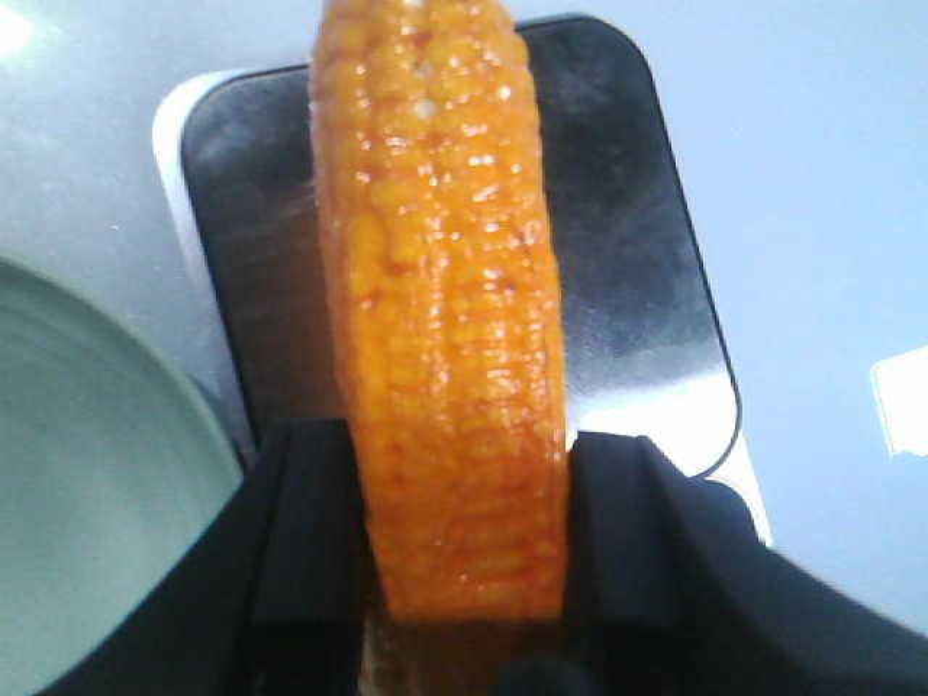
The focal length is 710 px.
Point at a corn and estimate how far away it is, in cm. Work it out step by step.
Location: (442, 321)
Edges: (336, 354), (561, 333)
Apparent span = sqrt((561 - 336)^2 + (354 - 333)^2) = 226 px
True span: about 3.2 cm
Distance from the camera = focal length * true span / apparent span = 710 * 3.2 / 226 = 10.1 cm
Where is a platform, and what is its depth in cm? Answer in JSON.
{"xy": [624, 290], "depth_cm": 20.6}
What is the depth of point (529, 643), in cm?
9.9
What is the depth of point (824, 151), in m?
0.27
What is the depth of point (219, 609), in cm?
7.3
